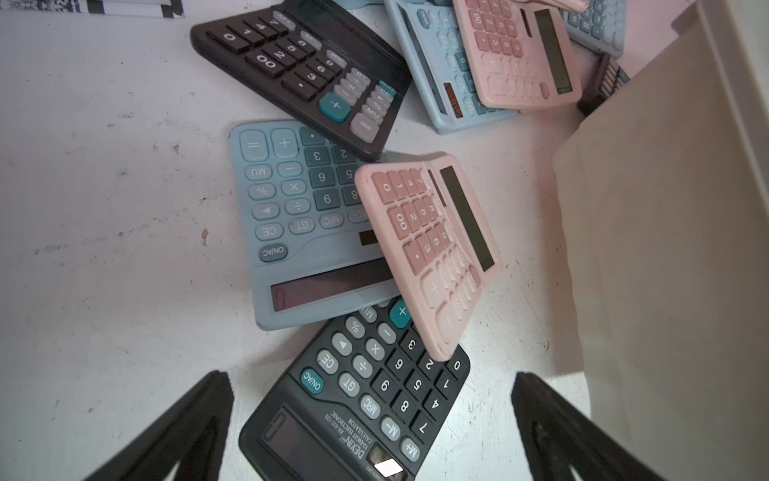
Question: Determine the left-right offset of the pink calculator near (432,249) from the fingertips. Answer in mm. Leave out the unit. Use signs: + is right.
Answer: +32

Question: Relative to the TCP, is the black calculator near (357,408) off to the right? Return a boolean.
Answer: False

Question: For alignment with the black calculator near (357,408), how much vertical motion in the tool frame does the gripper need? Answer in mm. Leave out the unit. Use signs: + is down.
Answer: +95

Question: Looking down the gripper's axis, how far ahead of the tips is the black calculator near (357,408)? Answer in mm. Leave out the unit.
Answer: 53

Question: How far away along the pointing direction is the pink calculator near (432,249) from the gripper fingertips? Answer in mm. Leave out the unit.
Answer: 97

